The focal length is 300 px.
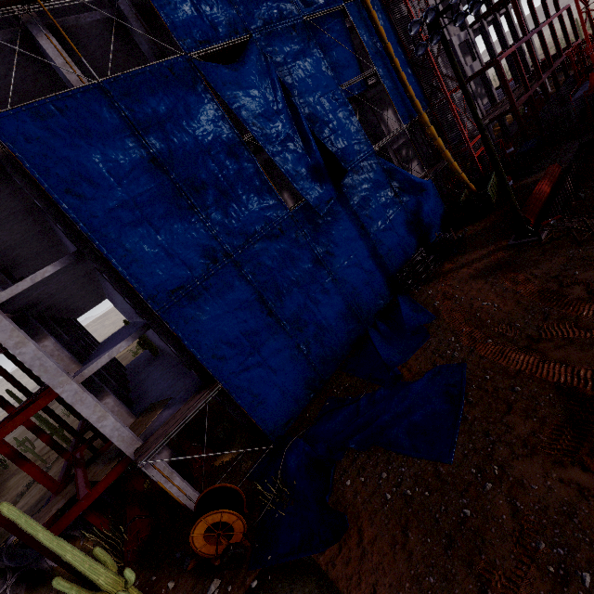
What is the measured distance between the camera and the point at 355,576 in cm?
767

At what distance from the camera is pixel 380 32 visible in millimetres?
19188

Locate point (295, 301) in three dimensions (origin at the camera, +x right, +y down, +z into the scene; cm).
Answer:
(-7, 21, 1491)

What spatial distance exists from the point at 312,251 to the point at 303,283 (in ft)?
6.04

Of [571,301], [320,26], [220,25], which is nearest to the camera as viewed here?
[571,301]

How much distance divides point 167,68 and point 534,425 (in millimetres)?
18311

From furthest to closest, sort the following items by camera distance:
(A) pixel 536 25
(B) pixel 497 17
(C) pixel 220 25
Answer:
(B) pixel 497 17 → (A) pixel 536 25 → (C) pixel 220 25

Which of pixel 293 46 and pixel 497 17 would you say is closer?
pixel 293 46

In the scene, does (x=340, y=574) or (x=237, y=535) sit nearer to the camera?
(x=340, y=574)

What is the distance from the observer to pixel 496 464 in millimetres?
7867

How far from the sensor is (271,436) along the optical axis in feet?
44.9

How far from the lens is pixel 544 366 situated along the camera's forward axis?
927 centimetres

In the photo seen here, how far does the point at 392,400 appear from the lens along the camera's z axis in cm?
1153

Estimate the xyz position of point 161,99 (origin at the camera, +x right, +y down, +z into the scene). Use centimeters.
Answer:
(-559, -816, 1229)

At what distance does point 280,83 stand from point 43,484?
74.2ft

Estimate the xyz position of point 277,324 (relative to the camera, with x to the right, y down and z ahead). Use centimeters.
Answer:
(-96, 132, 1427)

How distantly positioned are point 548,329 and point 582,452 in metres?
4.52

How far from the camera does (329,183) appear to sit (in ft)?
52.2

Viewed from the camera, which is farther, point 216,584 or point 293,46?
point 293,46

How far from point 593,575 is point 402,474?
4.28 metres

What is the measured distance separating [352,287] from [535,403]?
32.0ft

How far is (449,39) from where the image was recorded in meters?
28.1

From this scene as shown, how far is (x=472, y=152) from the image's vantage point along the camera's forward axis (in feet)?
74.8
